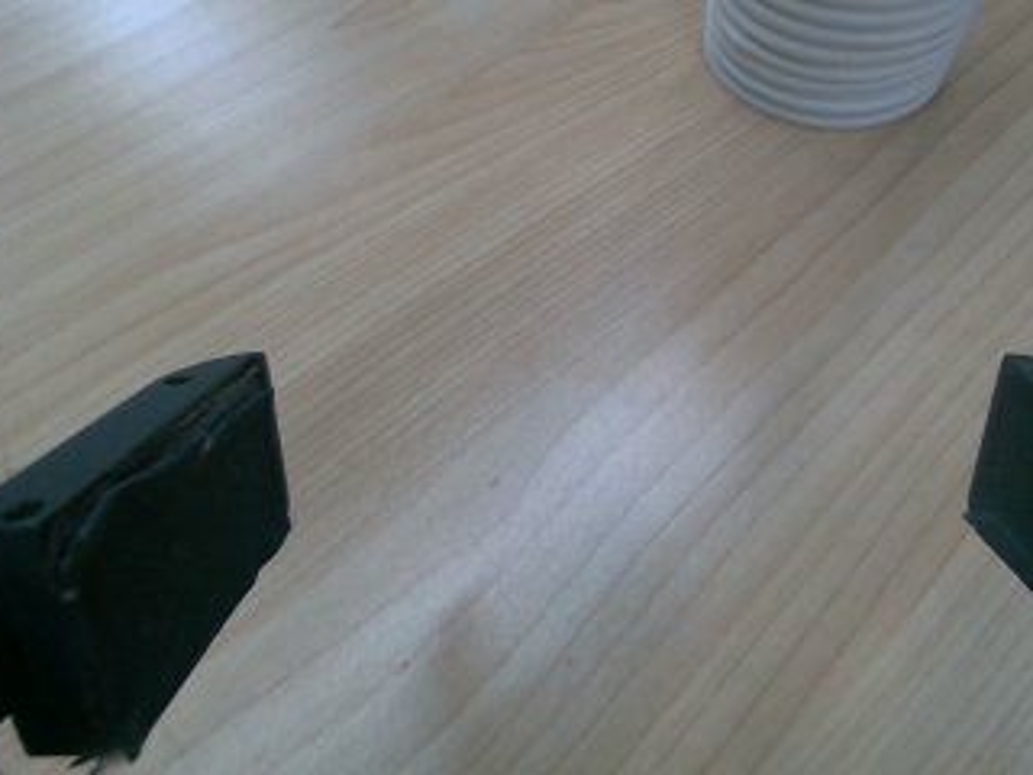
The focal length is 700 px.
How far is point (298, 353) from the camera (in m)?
0.169
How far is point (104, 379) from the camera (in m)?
0.167
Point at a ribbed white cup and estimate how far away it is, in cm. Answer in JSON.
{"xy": [837, 62], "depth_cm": 18.0}
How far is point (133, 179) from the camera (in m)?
0.198
